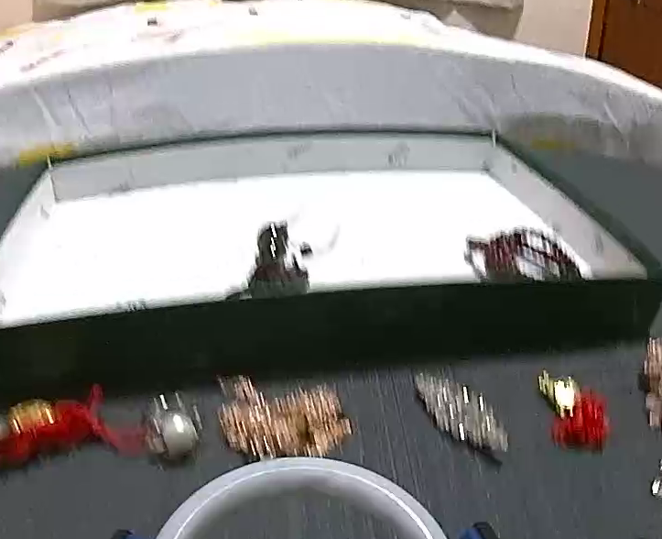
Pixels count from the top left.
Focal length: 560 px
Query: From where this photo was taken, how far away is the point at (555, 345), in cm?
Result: Estimated at 24.3 cm.
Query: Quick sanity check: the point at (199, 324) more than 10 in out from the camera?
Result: No.
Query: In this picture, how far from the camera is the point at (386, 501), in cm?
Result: I'd say 11.5 cm.
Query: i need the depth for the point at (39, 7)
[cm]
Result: It's 165.4 cm away.
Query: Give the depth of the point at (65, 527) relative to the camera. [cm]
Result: I'd estimate 15.0 cm.
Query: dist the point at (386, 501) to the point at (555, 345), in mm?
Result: Around 158 mm, point to point.
